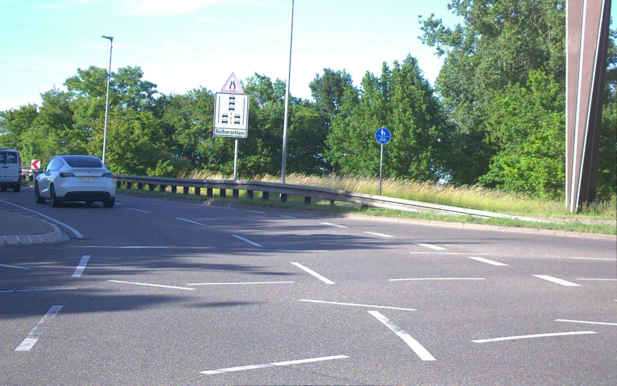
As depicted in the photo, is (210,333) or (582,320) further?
(582,320)

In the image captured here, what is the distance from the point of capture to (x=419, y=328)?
11054 mm

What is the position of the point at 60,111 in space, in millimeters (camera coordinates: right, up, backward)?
(-17824, 5613, -79941)

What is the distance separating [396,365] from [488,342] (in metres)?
1.65

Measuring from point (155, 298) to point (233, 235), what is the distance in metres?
10.6

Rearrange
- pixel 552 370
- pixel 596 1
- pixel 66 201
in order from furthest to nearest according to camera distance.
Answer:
pixel 596 1
pixel 66 201
pixel 552 370

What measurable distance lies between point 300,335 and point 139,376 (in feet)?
8.50

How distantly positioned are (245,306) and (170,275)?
325 cm

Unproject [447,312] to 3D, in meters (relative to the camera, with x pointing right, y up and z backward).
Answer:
(1.61, -1.40, -12.51)

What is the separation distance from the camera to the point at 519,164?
7760 cm

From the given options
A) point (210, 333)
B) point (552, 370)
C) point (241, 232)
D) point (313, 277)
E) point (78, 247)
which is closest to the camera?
point (552, 370)

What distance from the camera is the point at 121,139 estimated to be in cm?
7145

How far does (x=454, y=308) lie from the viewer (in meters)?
12.8

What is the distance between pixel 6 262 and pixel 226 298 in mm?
4716

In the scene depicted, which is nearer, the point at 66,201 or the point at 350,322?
the point at 350,322

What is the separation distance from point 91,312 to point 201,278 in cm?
366

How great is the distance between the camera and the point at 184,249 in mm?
19715

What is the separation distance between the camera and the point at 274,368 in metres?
8.70

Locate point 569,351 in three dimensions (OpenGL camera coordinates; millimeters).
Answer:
(2350, -1439, -9840)

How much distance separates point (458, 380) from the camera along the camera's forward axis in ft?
27.6

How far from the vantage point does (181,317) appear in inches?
450

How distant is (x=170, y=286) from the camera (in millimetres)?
14241

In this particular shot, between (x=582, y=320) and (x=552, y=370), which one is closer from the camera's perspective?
(x=552, y=370)
